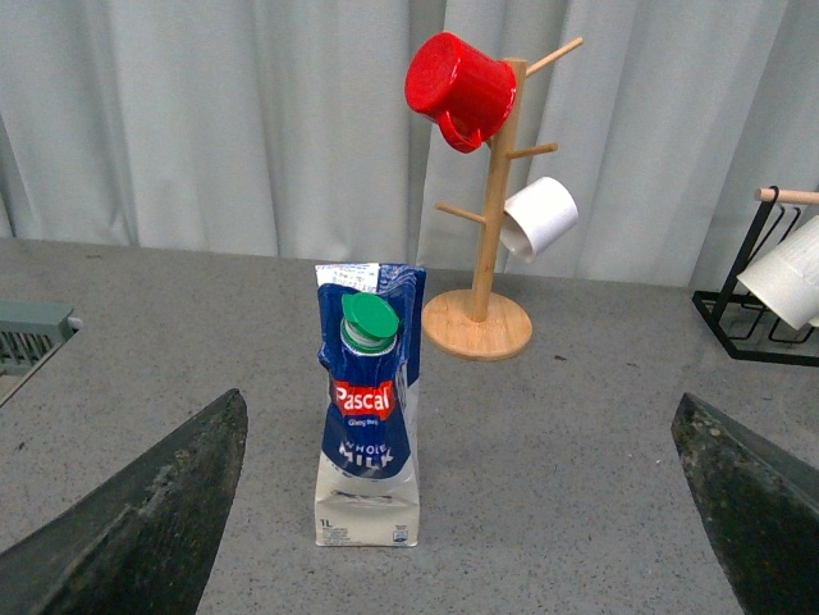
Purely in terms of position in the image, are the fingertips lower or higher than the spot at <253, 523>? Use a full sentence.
In the image, the fingertips appear higher than the spot at <253, 523>.
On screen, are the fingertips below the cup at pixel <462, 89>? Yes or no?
Yes.
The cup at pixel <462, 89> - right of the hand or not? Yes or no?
yes
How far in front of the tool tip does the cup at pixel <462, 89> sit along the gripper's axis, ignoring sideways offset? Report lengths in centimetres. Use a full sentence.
The fingertips would draw even with the cup at pixel <462, 89> after a forward move of 35.9 centimetres.
